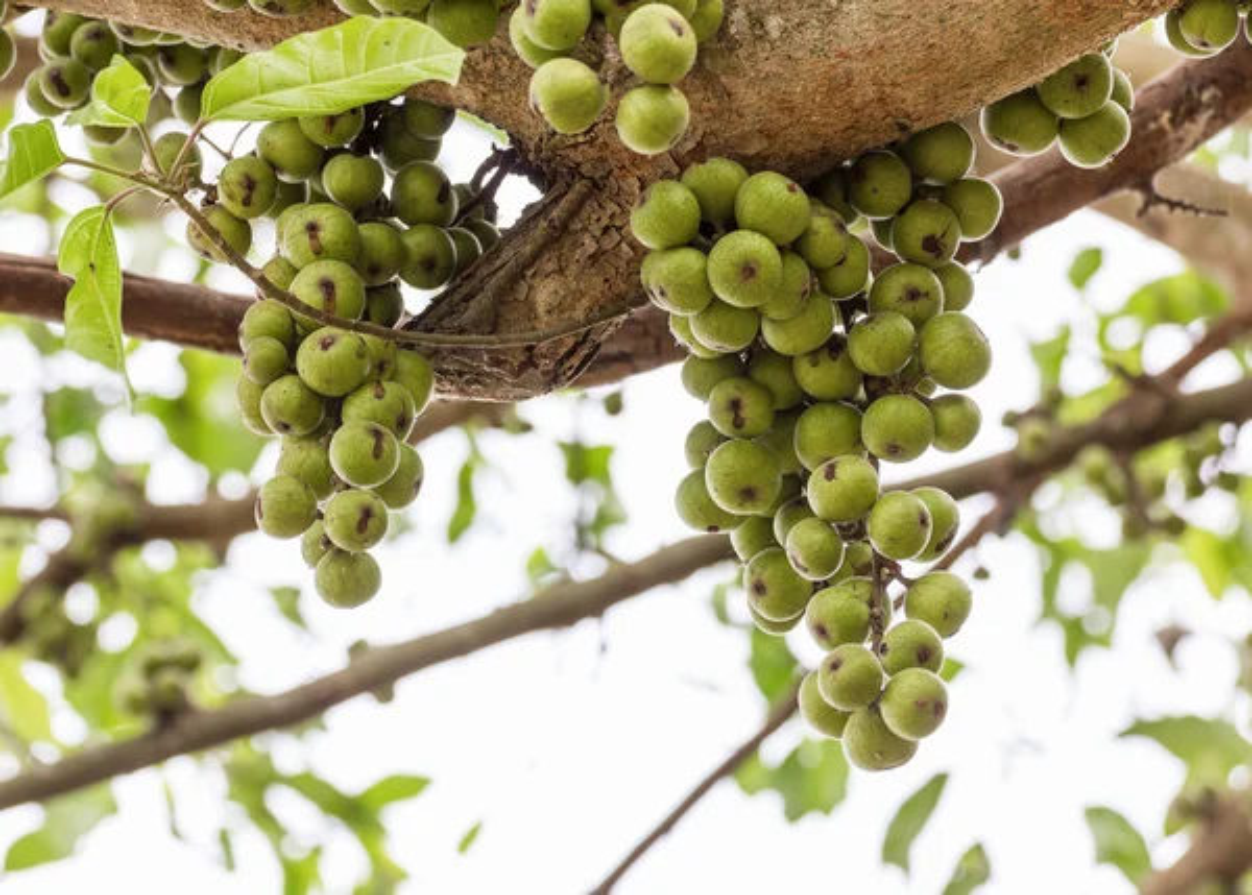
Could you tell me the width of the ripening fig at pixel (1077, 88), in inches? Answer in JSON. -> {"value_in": 1.3}
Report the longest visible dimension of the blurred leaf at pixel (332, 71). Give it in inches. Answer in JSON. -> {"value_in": 3.9}
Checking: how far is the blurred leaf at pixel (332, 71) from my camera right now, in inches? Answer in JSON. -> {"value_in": 32.4}
